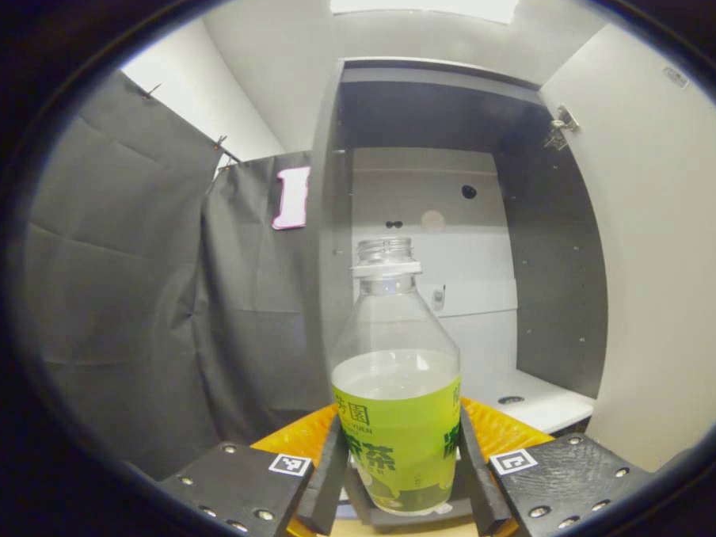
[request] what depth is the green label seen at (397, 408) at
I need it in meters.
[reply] about 0.079 meters
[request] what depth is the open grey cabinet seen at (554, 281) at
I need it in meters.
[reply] about 0.265 meters
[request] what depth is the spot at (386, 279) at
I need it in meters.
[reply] about 0.103 meters
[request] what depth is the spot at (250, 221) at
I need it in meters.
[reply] about 0.788 meters
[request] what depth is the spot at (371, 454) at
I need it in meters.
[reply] about 0.085 meters
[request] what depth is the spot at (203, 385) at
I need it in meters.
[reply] about 0.617 meters
